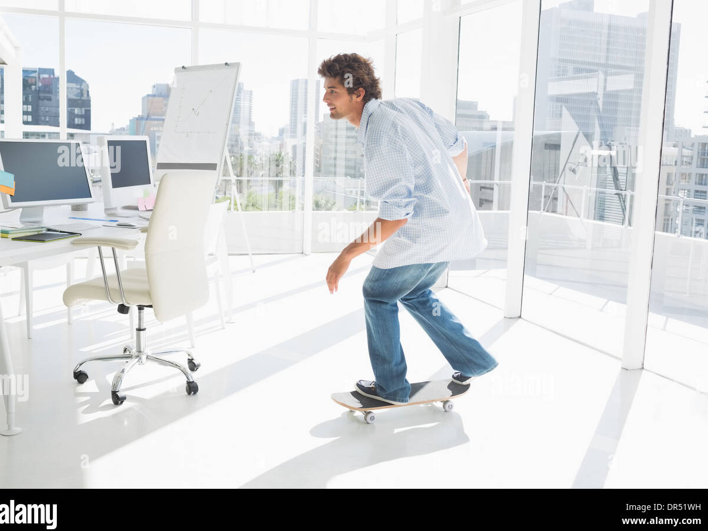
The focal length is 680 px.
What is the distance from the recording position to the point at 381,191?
8.70ft

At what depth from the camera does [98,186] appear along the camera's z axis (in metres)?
4.94

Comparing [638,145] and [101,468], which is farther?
[638,145]

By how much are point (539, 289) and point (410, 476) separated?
2636mm

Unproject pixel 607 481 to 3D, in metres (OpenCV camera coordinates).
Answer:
(0.92, 0.78, 2.47)

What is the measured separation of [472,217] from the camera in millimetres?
2875

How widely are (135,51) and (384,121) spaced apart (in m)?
4.99

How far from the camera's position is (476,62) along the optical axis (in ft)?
17.8

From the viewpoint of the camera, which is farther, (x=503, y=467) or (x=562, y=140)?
(x=562, y=140)

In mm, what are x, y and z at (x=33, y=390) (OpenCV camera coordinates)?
(-1531, 594, 3232)

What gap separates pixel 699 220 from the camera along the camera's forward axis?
3462 mm

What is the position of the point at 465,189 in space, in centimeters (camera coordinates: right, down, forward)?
(49, -34, 301)

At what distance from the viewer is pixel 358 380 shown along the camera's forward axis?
332 centimetres

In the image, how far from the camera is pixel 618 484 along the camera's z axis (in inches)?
96.0

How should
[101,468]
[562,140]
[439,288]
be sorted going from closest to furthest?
1. [101,468]
2. [562,140]
3. [439,288]

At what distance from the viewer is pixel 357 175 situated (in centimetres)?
776

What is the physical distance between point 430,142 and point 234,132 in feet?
16.0

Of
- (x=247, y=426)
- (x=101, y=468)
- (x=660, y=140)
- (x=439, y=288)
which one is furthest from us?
(x=439, y=288)

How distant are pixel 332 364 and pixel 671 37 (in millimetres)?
2504

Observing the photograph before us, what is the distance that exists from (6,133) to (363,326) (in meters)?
4.19

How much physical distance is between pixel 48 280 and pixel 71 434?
137 inches

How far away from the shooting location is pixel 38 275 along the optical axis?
604 centimetres
